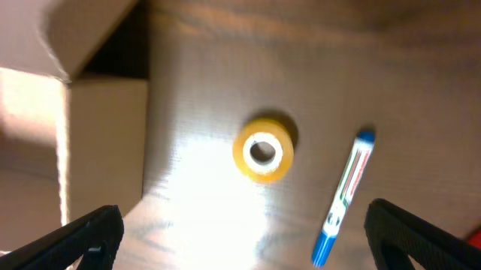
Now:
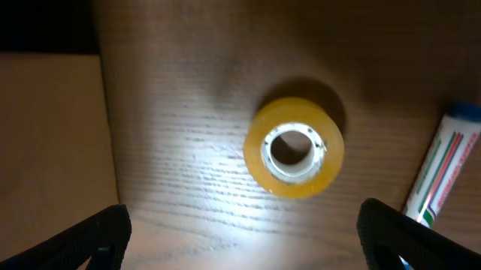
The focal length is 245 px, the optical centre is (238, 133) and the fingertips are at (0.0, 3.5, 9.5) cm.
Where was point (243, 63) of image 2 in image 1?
[238, 95]
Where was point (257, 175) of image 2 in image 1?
[239, 165]
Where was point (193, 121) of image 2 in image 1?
[202, 128]
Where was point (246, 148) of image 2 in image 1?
[234, 147]
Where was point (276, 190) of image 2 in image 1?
[250, 177]
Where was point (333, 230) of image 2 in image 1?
[287, 210]
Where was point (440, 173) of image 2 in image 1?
[349, 177]
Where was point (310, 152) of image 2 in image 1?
[274, 156]
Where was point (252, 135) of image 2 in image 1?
[238, 139]
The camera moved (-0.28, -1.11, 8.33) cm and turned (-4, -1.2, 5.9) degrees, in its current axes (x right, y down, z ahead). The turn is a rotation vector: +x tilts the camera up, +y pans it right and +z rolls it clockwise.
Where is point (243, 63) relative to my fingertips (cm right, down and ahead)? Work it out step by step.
In image 1: (238, 95)
Lens distortion: small
Corrected for the turn = (238, 95) rotated by (4, 1.2, -5.9) degrees = (238, 77)
Disparity in y = 77 - 63 = 14 px
Pixels from centre = 77 - 133 = -56 px
Depth = (focal length * move down - pixels from centre * move ahead) / disparity = (245 * (-1.11) - (-56) * 8.33) / 14 = (-271.95 - (-466.48)) / 14 = 194.53 / 14 = 13.9 cm
Right of the camera = (x - centre x) * depth / focal length = (243 - 238) * 13.9 / 245 = 0.3 cm
Down from the camera = (y - centre y) * depth / focal length = (63 - 133) * 13.9 / 245 = -4.0 cm
From the fingertips = (right, down, depth) - fingertips = (0.3, -4.0, 13.9) - (0.0, 3.5, 9.5) = (0.3, -7.5, 4.4) cm
Between the fingers? no
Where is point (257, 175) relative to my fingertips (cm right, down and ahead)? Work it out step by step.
In image 1: (239, 165)
Lens distortion: small
Corrected for the turn = (239, 165) rotated by (4, 1.2, -5.9) degrees = (246, 147)
Disparity in y = 147 - 175 = -28 px
Pixels from centre = 147 - 133 = 14 px
Depth = (focal length * move down - pixels from centre * move ahead) / disparity = (245 * (-1.11) - 14 * 8.33) / (-28) = (-271.95 - 116.62) / (-28) = -388.57 / (-28) = 13.9 cm
Right of the camera = (x - centre x) * depth / focal length = (257 - 238) * 13.9 / 245 = 1.1 cm
Down from the camera = (y - centre y) * depth / focal length = (175 - 133) * 13.9 / 245 = 2.4 cm
From the fingertips = (right, down, depth) - fingertips = (1.1, 2.4, 13.9) - (0.0, 3.5, 9.5) = (1.1, -1.1, 4.4) cm
Between the fingers? no
